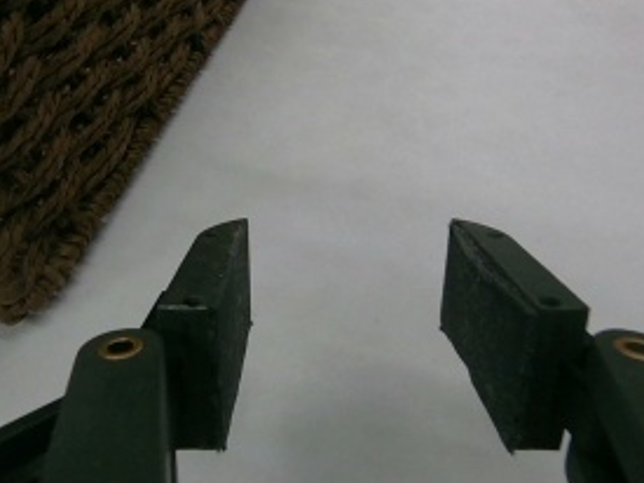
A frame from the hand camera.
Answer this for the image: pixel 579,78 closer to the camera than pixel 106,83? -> no
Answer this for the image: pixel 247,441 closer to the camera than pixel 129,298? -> yes
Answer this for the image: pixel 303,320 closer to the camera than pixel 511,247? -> no
